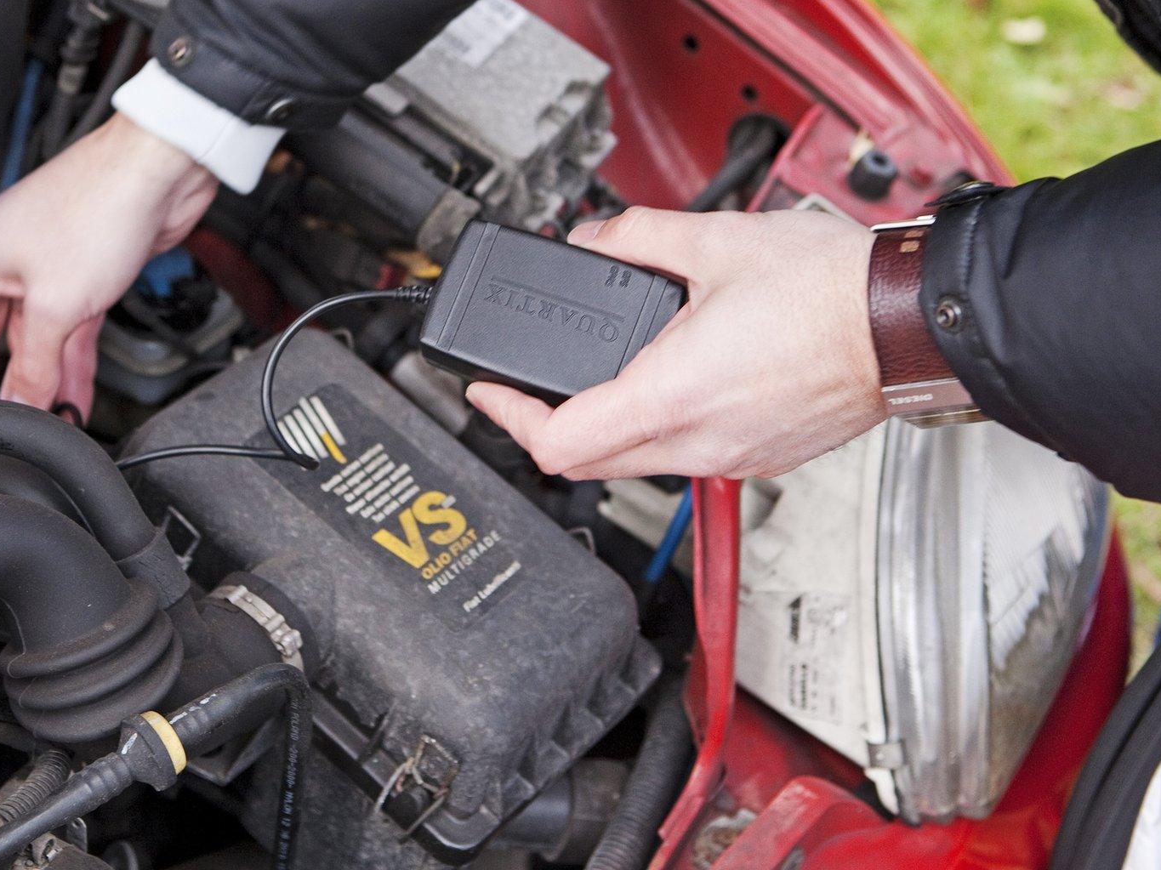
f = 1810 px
**What's the straight distance from the wristwatch near [909, 332] over to the plastic engine cover near [402, 604] in centimeters? Roughly is fine. Say it as you would aloud.**
twenty-one centimetres

**distance camera the headlight lens
(in centimeters) Roughly is fine. Say it as you would aloud.**
seventy-three centimetres

**How much more remote from the camera is point [10, 266] than the wristwatch near [909, 332] in centimeters? Roughly is fine. Say it as you would aloud.**
ten centimetres

**Checking: how far is point [475, 307] from the headlight lens near [977, 604] in centimeters? Roughly is fine. Say it as you would aloud.**
twenty-four centimetres

